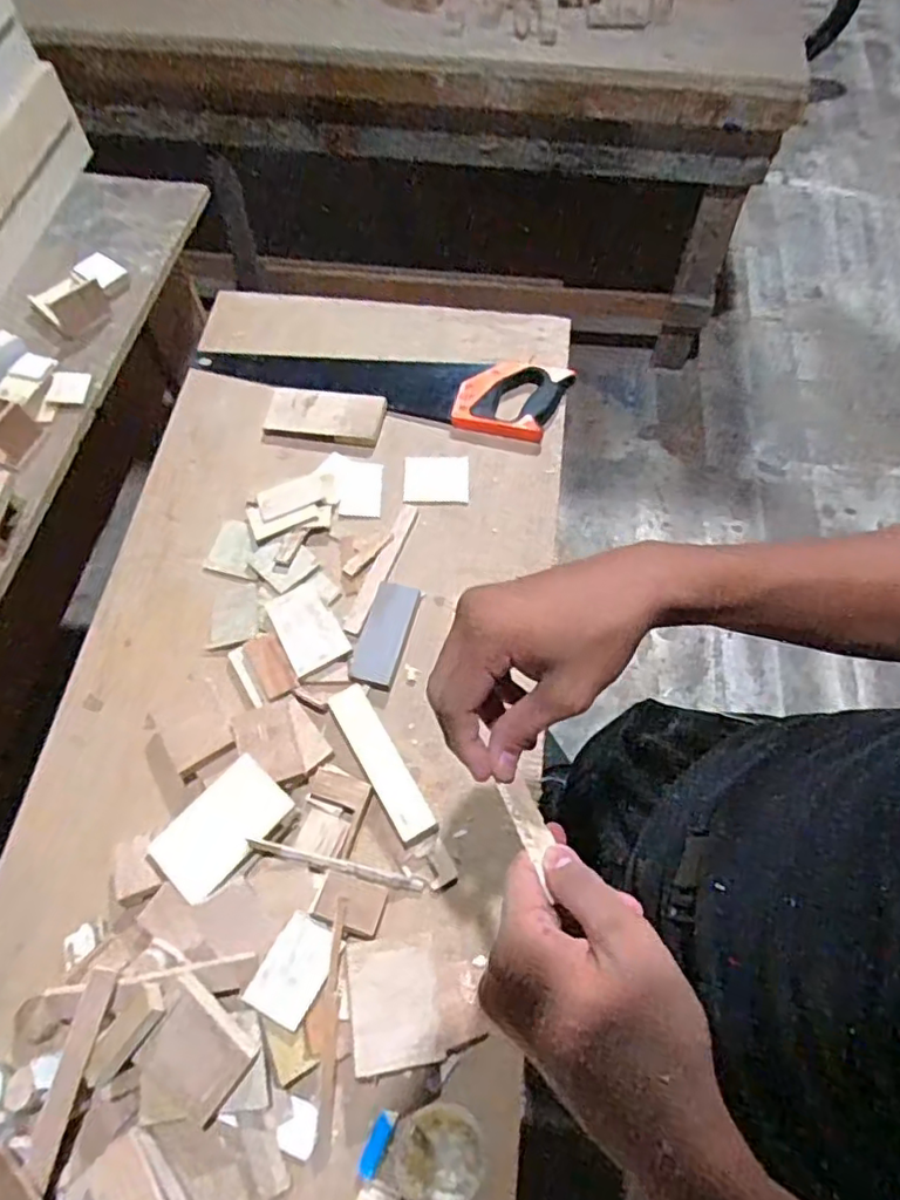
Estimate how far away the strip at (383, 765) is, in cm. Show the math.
Edges: (342, 691), (423, 839)
Real size ≈ 17.2 cm
Size in pixels = sqrt((423 - 342)^2 + (839 - 691)^2) = 169 px
Focal length ≈ 700 px
Depth = focal length * real size / size in pixels = 700 * 17.2 / 169 = 71.2 cm
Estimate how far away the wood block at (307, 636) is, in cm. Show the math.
Edges: (289, 591), (327, 667)
Real size ≈ 9.5 cm
Size in pixels = sqrt((327 - 289)^2 + (667 - 591)^2) = 85 px
Depth = focal length * real size / size in pixels = 700 * 9.5 / 85 = 78.2 cm
